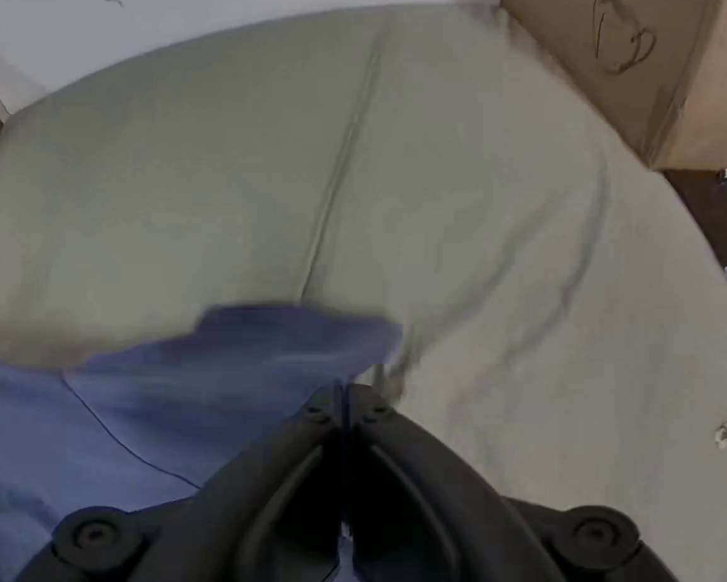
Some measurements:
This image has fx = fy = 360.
Q: The point at [221, 88] or the point at [228, 285]: which one is nearer the camera?
A: the point at [228, 285]
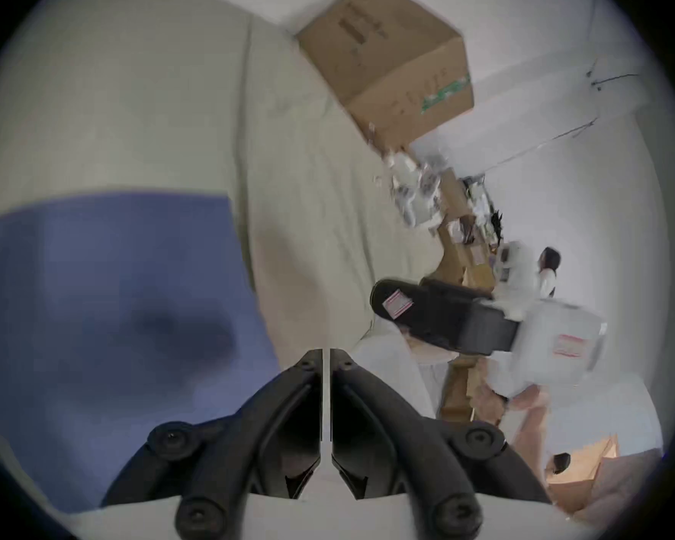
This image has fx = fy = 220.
Q: The point at [409, 133] or the point at [211, 191]: which one is nearer the camera?
A: the point at [211, 191]
